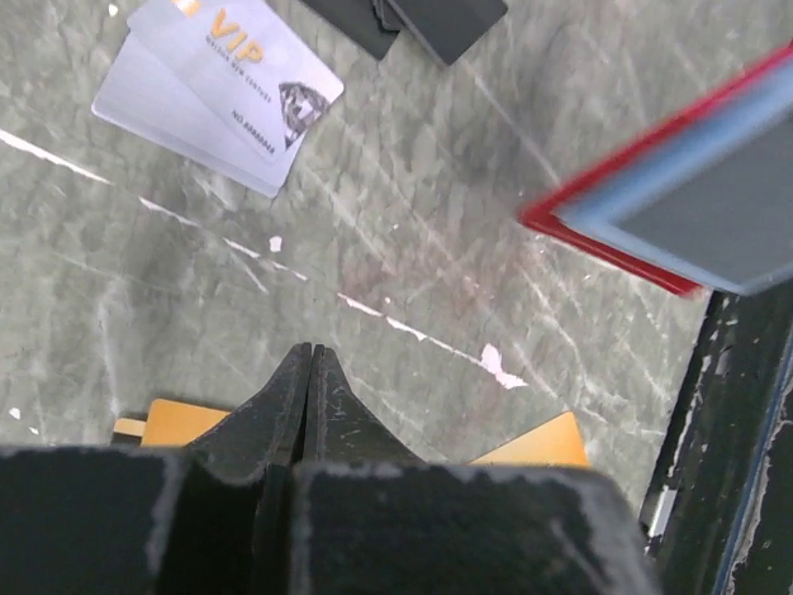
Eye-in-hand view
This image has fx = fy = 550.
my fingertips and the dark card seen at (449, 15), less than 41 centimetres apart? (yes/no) yes
